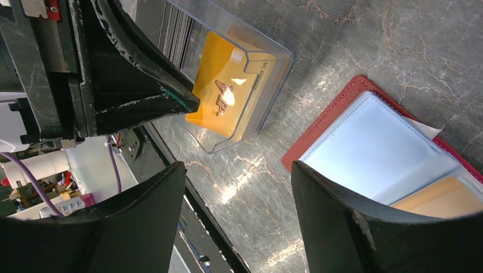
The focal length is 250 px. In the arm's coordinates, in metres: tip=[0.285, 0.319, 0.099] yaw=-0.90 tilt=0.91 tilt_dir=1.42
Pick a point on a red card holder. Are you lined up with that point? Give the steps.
Red card holder: at (359, 85)
Going straight down, the gripper lands at: (304, 136)
Error right in the image ≈ 0.040 m
Error up in the image ≈ 0.046 m
Image right, in the arm's axes = (cos(yaw), sin(yaw)) = (cos(-0.90), sin(-0.90)) = (0.622, -0.783)
Image up, in the arm's axes = (-sin(yaw), cos(yaw)) = (0.783, 0.622)
Move = error right * image right + error up * image up = 0.040 * (0.622, -0.783) + 0.046 * (0.783, 0.622) = (0.061, -0.003) m
Goal = tip + move = (0.285, 0.319) + (0.061, -0.003) = (0.346, 0.316) m
Distance to move = sqrt(0.061^2 + (-0.003)^2) = 0.061 m
Lined up (within 0.02 m)? 0.061 >= 0.02, so no
